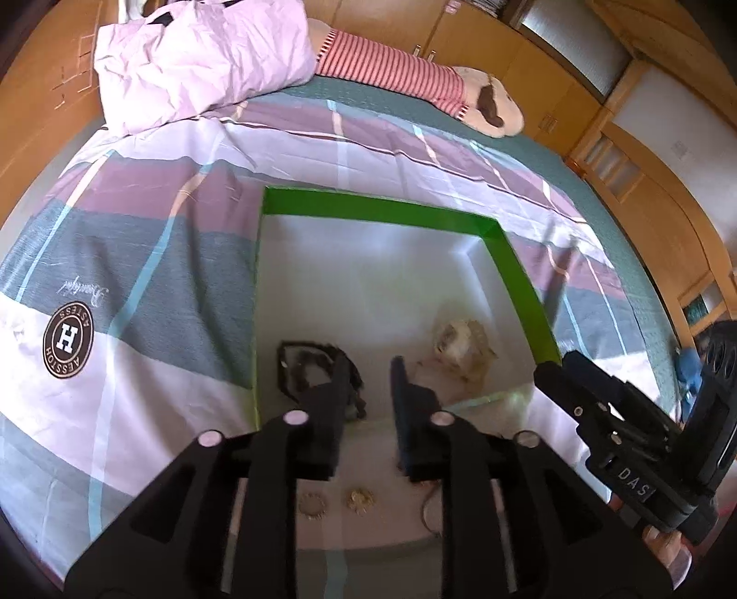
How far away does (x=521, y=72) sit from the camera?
0.86 metres

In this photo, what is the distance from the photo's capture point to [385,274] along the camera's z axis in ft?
1.03

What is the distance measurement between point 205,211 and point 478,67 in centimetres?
125.4

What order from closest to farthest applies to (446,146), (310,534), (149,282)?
(310,534)
(149,282)
(446,146)

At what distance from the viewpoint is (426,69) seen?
73.0 cm

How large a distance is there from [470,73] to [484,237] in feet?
2.91

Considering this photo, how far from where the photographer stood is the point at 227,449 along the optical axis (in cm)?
6.1

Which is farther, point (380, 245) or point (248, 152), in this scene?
point (248, 152)

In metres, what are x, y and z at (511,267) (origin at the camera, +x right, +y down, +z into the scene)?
(0.169, -0.030, 0.304)

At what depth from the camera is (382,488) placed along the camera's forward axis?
0.629 ft

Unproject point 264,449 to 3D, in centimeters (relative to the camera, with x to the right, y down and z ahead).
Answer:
(-2.7, 4.0, 6.1)

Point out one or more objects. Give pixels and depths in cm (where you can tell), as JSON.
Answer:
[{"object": "green-walled box", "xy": [521, 281], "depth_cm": 29.1}, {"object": "pale cream bracelet", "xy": [461, 346]}, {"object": "black bracelet", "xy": [300, 364]}]

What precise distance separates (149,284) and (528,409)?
16.91 inches

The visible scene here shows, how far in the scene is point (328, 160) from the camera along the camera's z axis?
1.352 ft

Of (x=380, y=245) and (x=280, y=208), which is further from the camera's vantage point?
(x=380, y=245)

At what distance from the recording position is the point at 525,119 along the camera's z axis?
1075 millimetres

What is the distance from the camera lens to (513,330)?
29.9 centimetres
